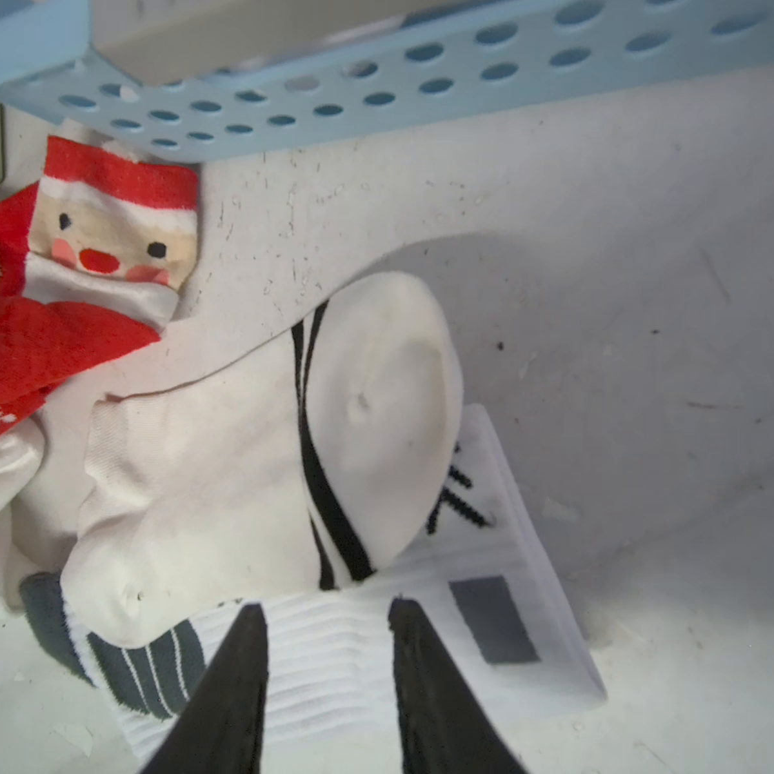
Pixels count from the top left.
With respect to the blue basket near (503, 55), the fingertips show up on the left side of the frame.
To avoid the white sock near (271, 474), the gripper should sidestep right.
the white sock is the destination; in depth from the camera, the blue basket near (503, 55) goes farther
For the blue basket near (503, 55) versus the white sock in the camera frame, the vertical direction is up.
